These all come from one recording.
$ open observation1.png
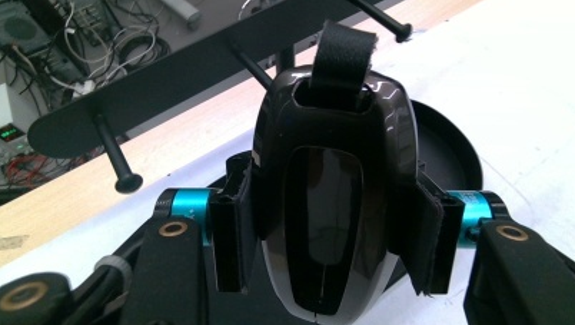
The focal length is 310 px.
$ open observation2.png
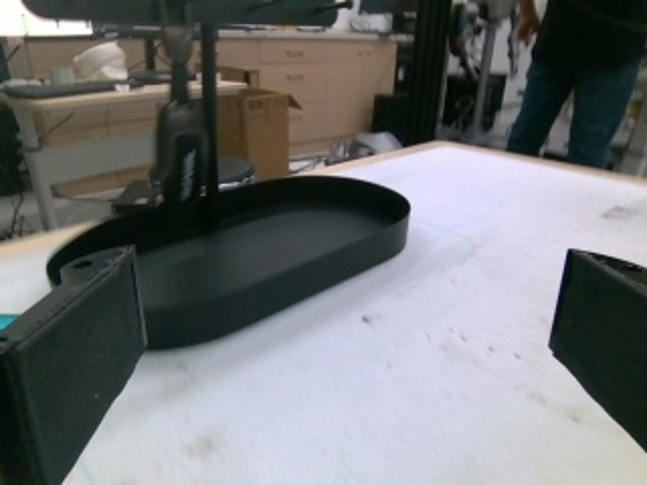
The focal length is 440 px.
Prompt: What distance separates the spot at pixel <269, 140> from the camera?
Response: 229.2cm

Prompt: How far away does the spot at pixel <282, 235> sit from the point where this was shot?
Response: 39.5cm

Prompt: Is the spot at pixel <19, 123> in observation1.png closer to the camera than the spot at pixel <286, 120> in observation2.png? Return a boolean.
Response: True

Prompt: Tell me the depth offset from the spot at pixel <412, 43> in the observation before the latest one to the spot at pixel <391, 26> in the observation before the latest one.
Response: -25.2cm

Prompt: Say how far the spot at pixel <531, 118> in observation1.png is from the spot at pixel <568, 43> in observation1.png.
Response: 13.7cm

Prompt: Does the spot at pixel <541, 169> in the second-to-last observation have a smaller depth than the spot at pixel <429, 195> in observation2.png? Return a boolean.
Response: True

